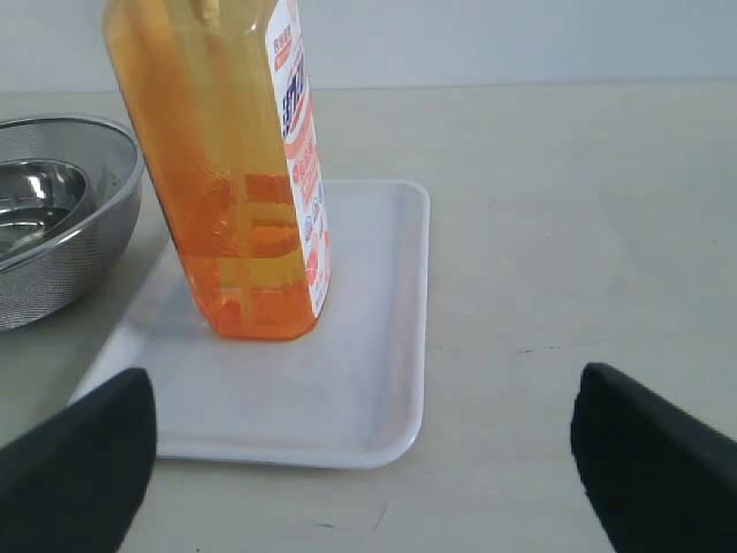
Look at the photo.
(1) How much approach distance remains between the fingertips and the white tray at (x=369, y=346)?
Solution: roughly 20.9 centimeters
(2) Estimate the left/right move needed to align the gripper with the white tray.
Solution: 0.5 centimeters to the right
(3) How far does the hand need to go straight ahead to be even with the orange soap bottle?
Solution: roughly 18.6 centimeters
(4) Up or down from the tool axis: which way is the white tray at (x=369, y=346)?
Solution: down
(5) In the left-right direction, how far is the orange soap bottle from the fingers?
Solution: 6.8 centimeters to the left
